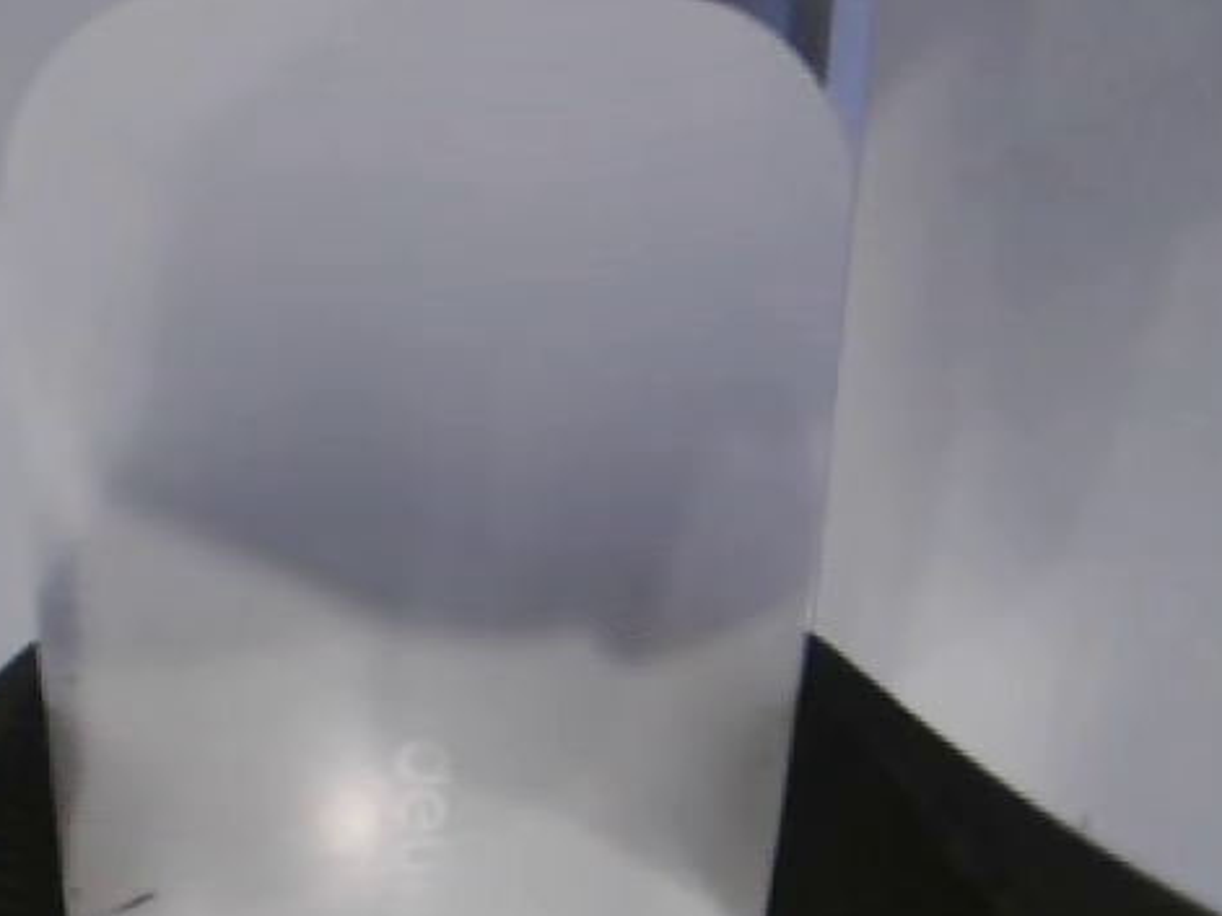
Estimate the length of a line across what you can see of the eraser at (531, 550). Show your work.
True size ≈ 5.9 cm
Edges: (55, 550), (818, 550)
Size in pixels = 818 − 55 = 763 px
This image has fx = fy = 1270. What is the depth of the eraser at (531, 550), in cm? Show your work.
Depth = focal length × true size ÷ size in pixels = 1270 × 5.9 ÷ 763 = 9.8 cm
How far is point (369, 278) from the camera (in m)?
0.09
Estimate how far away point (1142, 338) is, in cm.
16.2
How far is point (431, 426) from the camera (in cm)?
9.5
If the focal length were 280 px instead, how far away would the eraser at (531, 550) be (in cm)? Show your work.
Depth = focal length × true size ÷ size in pixels = 280 × 5.9 ÷ 763 = 2.2 cm
